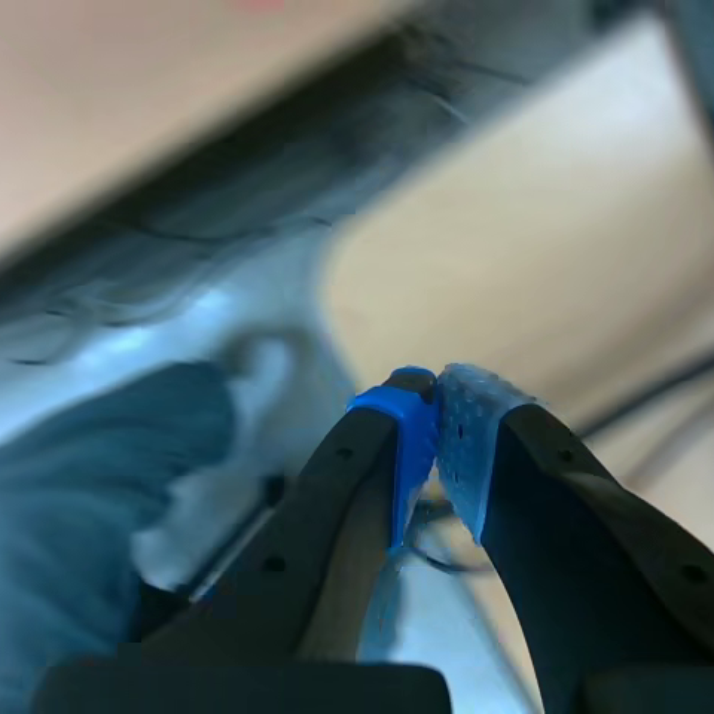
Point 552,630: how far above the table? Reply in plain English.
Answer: It's 10.4 in up.
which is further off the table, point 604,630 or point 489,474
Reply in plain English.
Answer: It's point 604,630.
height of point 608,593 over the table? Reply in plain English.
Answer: Its height is 10.8 in.
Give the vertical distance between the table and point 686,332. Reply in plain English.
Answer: Its height is 0.0 in.
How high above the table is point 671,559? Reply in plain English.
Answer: Its height is 10.9 in.
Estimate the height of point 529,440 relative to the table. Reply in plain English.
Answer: It's 9.8 in up.
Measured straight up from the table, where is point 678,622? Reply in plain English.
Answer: It's 11.3 in up.
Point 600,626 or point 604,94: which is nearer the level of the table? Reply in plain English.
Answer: It's point 604,94.
